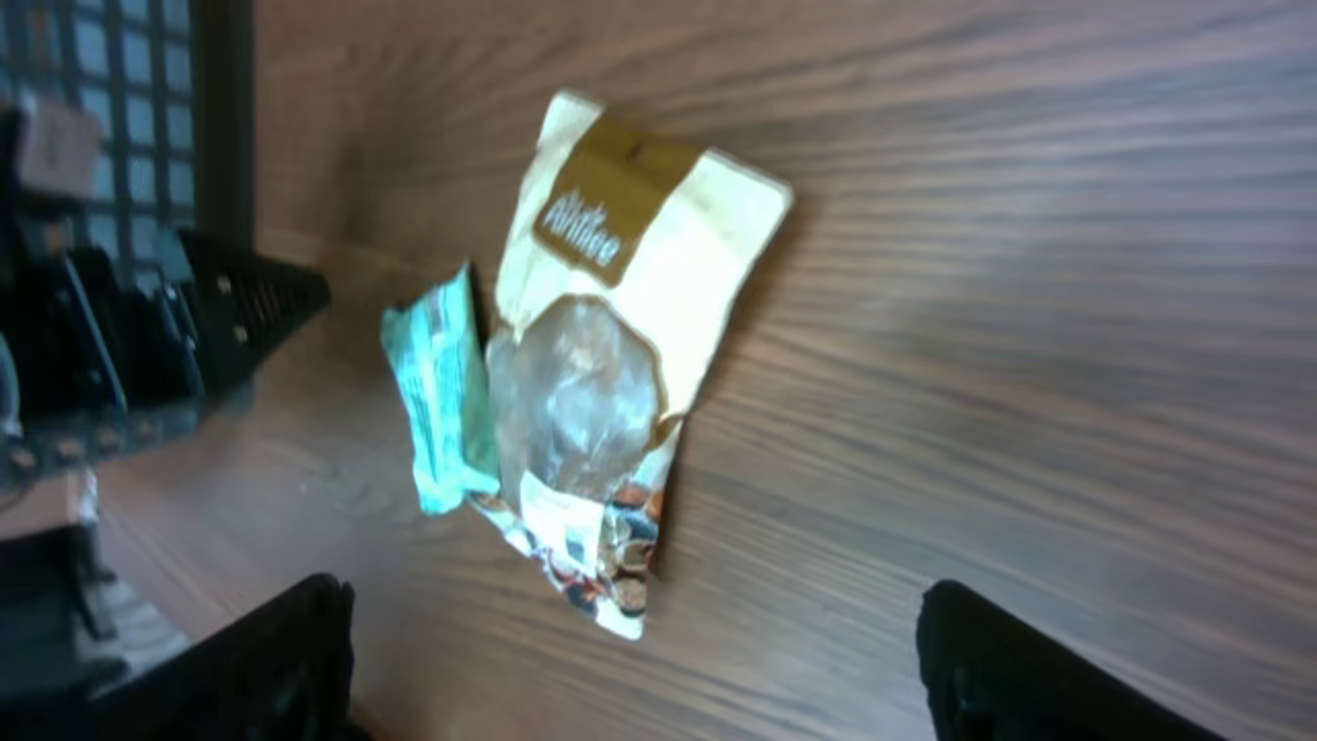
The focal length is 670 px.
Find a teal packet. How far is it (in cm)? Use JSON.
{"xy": [426, 332], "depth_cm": 37.2}
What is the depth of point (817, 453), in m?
0.280
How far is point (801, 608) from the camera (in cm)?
29.3
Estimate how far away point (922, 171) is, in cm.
24.5
